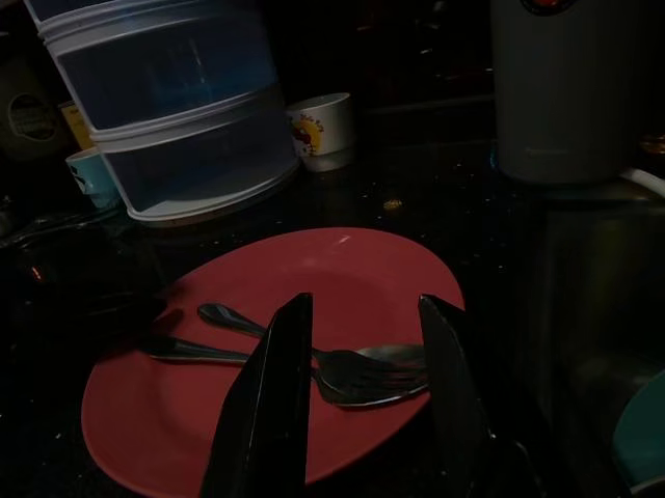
Between point (201,392) and point (566,30), the object deeper in the scene is point (566,30).
Point (595,149) and point (631,447) sit about 0.27 metres from each other.
Comparing point (301,225) with point (631,447), the object at greater depth is point (301,225).
